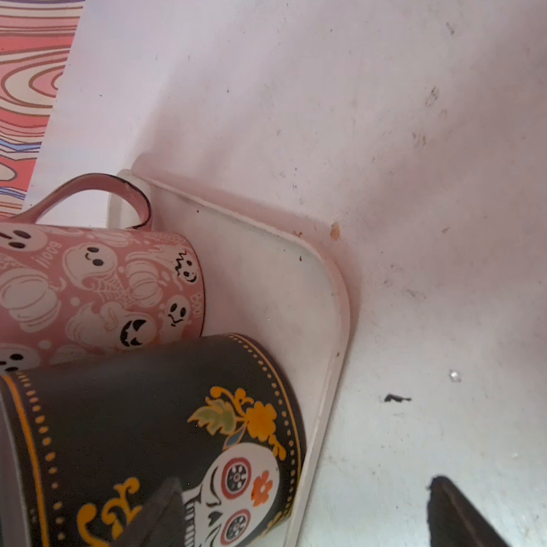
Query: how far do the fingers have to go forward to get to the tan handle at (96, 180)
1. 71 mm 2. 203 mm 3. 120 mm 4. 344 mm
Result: 2
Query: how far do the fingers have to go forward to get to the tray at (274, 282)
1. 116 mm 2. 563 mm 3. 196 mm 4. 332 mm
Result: 1
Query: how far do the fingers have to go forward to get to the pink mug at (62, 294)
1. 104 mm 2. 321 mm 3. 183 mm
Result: 1
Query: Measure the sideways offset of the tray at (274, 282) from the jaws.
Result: left 11 mm
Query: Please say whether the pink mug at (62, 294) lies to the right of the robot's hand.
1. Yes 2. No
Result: 2
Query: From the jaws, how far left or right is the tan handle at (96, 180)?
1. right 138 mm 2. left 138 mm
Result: 2
